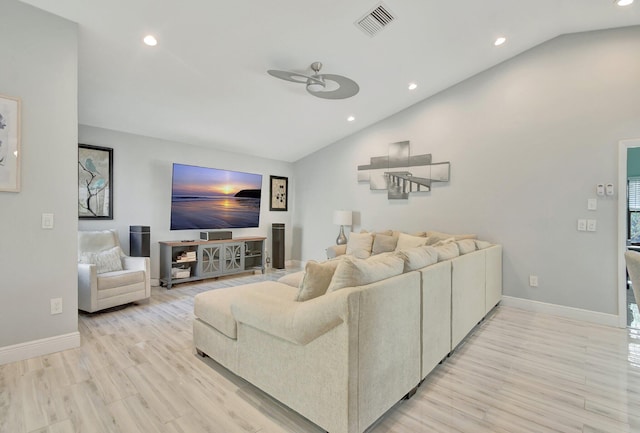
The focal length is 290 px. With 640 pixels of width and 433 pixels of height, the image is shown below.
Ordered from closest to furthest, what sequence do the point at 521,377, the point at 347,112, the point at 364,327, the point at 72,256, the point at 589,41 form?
the point at 364,327 < the point at 521,377 < the point at 72,256 < the point at 589,41 < the point at 347,112

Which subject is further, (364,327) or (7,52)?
(7,52)

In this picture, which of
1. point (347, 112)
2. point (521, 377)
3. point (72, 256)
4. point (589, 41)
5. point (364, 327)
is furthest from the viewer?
point (347, 112)

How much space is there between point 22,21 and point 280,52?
2155mm

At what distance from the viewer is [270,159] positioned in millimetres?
6402

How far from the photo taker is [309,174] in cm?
645

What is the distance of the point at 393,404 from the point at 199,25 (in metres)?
3.41

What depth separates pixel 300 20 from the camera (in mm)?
2811

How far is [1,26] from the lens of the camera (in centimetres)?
232

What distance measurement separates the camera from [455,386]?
208 centimetres

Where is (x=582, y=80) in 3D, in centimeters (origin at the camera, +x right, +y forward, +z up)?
(309, 347, 160)

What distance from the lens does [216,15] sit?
2.64 m

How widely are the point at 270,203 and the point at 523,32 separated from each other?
16.2 ft

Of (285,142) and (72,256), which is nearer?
(72,256)

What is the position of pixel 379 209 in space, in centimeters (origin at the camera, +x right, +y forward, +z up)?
(107, 529, 13)

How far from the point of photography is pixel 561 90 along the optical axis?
3.60 metres

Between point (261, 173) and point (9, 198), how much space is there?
13.6ft

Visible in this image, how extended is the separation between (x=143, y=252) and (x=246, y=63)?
118 inches

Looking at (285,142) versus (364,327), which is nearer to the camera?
(364,327)

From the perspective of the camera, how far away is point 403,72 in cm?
391

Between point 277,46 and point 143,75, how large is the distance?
1.56 metres

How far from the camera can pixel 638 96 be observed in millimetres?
3186

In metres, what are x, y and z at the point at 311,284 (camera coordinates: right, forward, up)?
(-0.05, 1.84, -0.42)
